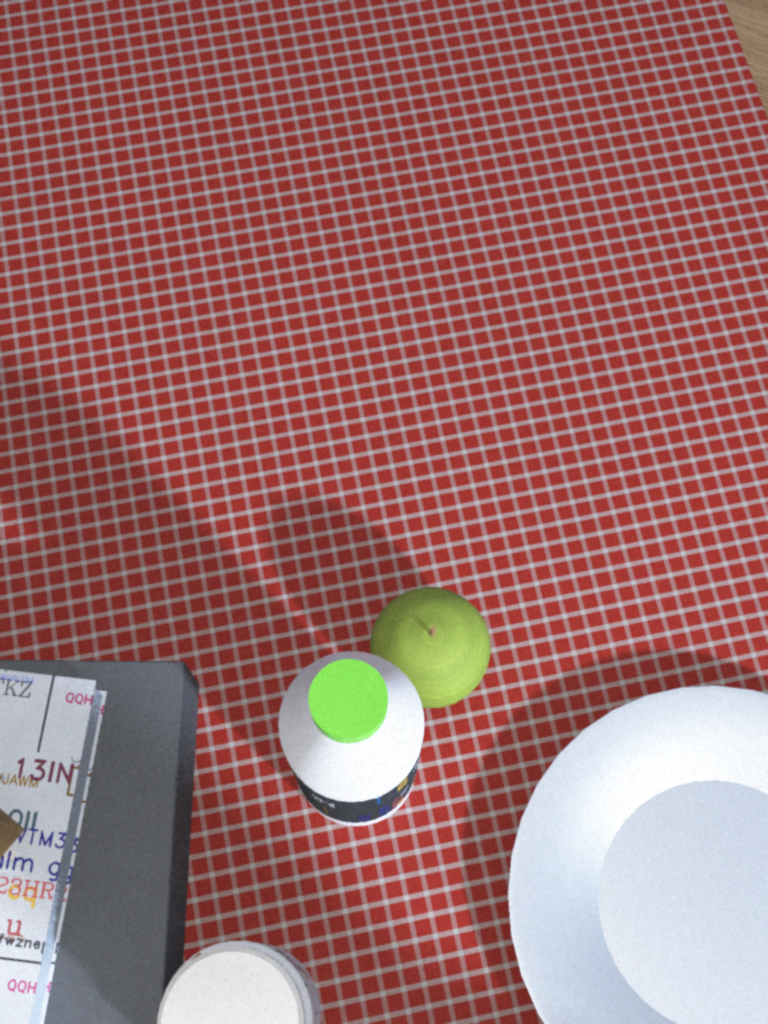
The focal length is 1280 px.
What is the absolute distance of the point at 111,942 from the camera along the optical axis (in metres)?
0.56

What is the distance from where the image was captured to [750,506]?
688mm

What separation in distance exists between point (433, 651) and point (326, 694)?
0.13m

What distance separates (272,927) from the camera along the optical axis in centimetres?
61.6

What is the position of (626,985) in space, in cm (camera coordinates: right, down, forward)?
(11.4, 22.3, 60.4)

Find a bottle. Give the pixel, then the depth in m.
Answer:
(352, 736), 0.476 m

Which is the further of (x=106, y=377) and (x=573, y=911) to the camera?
(x=106, y=377)

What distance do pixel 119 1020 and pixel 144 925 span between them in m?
0.04

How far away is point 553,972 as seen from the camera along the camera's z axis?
597 millimetres

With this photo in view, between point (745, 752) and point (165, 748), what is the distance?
28.3 centimetres

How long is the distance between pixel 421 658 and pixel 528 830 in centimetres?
9.9

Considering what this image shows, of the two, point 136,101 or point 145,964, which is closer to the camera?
point 145,964

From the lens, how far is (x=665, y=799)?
2.076ft

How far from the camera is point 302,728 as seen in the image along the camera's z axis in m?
0.51

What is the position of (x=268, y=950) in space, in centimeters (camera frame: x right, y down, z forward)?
(-4.8, 18.3, 53.5)

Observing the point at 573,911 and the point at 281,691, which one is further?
the point at 281,691

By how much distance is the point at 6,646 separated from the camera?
66.2cm

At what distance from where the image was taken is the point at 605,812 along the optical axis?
62.7cm
